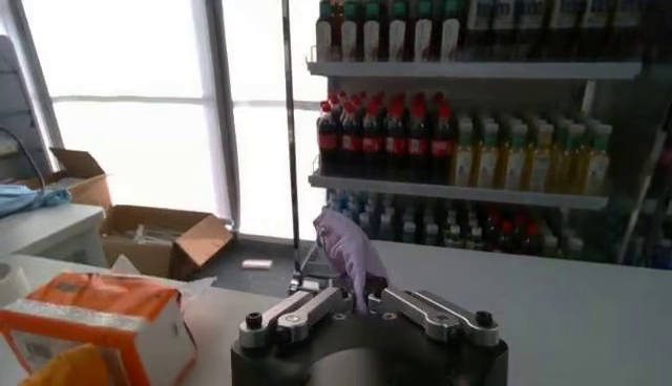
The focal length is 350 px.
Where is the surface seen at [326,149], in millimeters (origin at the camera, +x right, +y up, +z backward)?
(-33, 161, -1138)

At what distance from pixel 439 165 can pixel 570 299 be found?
65.1 cm

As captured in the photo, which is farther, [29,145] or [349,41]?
[29,145]

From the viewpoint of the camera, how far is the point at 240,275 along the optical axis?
1.886 meters

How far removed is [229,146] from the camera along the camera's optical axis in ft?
6.201

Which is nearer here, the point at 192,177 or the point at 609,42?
the point at 609,42

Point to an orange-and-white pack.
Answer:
(92, 311)

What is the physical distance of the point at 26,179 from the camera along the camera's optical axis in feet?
6.695

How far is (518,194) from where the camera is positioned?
102.2 centimetres

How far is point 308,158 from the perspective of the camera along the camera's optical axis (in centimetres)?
170.7

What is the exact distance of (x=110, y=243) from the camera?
1.784 m

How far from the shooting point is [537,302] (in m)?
0.467

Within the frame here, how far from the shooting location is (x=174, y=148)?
200.3 centimetres

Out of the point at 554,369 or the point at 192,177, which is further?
the point at 192,177

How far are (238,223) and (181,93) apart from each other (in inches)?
31.41

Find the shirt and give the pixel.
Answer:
[349, 244]

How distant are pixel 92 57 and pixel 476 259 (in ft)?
7.457

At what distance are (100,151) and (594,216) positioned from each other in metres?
2.540

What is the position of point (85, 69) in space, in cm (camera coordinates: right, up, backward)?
(-143.3, 73.6, -196.2)
